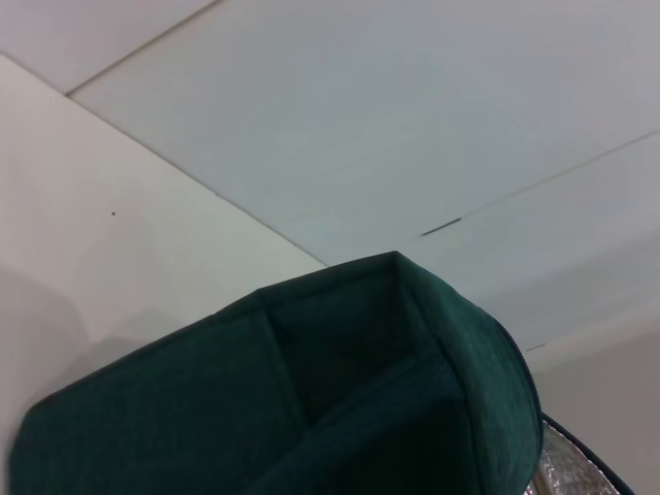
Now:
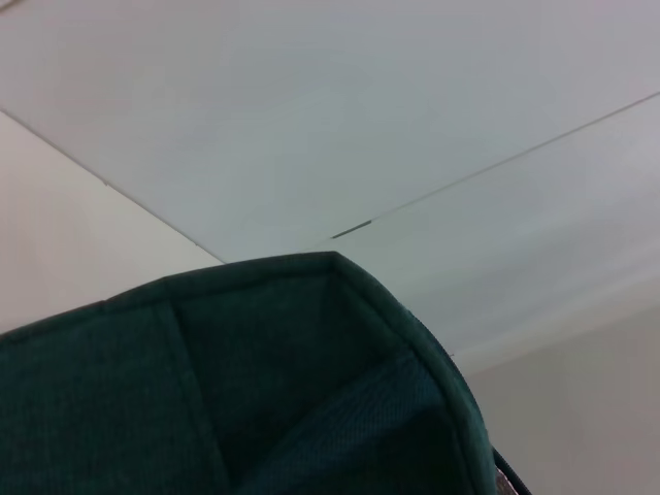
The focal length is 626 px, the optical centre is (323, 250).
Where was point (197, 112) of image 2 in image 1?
[298, 130]
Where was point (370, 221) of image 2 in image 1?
[460, 218]
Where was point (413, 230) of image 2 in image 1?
[502, 226]
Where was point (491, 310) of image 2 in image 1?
[583, 301]
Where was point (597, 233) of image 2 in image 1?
out of view
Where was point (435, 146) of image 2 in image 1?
[525, 148]
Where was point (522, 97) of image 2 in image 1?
[614, 97]
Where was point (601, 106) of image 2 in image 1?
out of view
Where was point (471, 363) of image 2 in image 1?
[562, 353]
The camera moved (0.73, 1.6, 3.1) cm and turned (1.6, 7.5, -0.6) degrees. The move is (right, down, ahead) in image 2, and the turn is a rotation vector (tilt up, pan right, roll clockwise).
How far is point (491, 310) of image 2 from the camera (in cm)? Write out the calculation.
Same point in image 1: (583, 301)
Lens distortion: small
Corrected for the turn = (583, 301) rotated by (-1.6, -7.5, 0.6) degrees = (491, 318)
Disparity in y = 318 - 310 = 8 px, too small to triangulate
Estimated depth: about 99.8 cm
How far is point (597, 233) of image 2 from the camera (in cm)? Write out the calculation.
Same point in image 1: out of view, so can't triangulate
Estimated depth: about 81.1 cm
